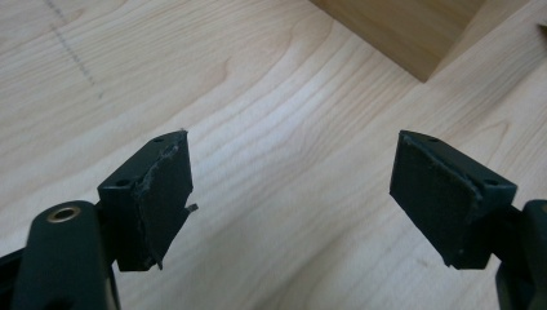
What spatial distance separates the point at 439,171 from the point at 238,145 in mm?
94

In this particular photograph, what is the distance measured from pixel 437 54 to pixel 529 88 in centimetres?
7.1

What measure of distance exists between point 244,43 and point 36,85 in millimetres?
119

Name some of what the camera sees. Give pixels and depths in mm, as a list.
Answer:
- box (414, 31): 156 mm

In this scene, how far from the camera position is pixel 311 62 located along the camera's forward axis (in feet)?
0.564

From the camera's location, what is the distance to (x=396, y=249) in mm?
120

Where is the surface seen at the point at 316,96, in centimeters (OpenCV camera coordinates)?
(2.4, -3.3, 15.9)

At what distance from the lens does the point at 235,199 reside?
12.7cm

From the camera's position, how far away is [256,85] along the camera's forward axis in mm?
160

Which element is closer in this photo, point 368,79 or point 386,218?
point 386,218

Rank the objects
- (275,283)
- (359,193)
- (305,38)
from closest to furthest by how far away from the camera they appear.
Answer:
(275,283), (359,193), (305,38)

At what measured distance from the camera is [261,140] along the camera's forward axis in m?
0.143

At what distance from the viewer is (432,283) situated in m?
0.114

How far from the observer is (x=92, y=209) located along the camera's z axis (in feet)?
0.211

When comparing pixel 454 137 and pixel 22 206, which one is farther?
pixel 454 137

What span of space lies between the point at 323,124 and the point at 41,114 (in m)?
0.146

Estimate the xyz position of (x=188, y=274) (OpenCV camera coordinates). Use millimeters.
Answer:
(-34, 47, 111)

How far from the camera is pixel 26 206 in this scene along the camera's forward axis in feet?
0.393
